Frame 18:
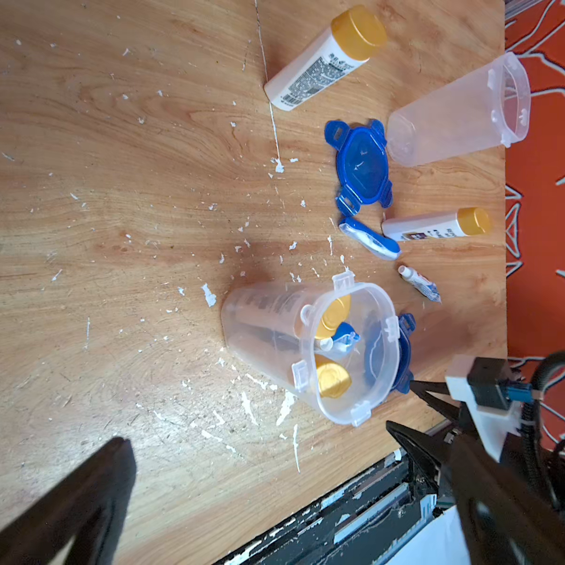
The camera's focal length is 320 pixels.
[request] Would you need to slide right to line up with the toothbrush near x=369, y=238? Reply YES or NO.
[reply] YES
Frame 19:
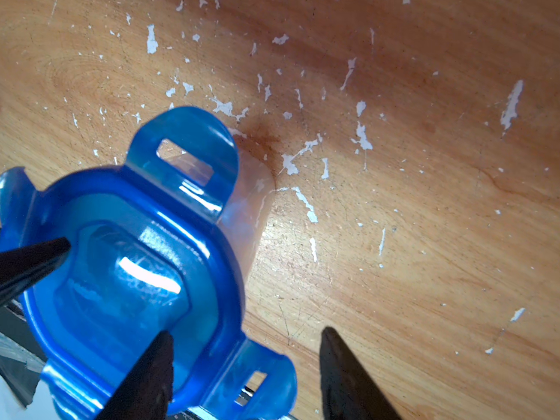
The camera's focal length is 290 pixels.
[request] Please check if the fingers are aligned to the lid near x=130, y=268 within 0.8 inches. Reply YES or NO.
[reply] NO
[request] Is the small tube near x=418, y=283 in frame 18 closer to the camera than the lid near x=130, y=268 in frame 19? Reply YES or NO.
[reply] NO
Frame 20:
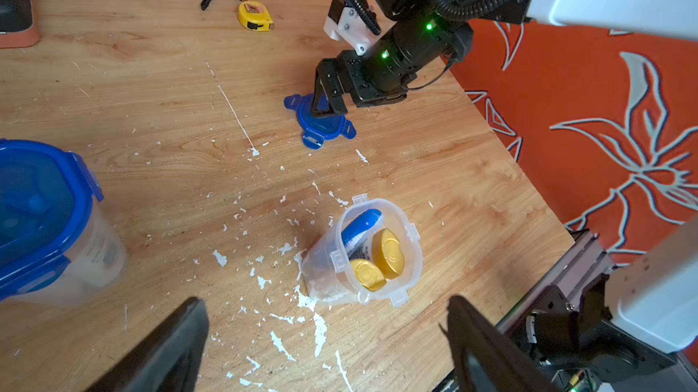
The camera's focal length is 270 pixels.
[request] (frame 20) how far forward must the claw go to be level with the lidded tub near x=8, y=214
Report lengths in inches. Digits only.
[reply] 2.4
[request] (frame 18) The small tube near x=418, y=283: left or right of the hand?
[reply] right
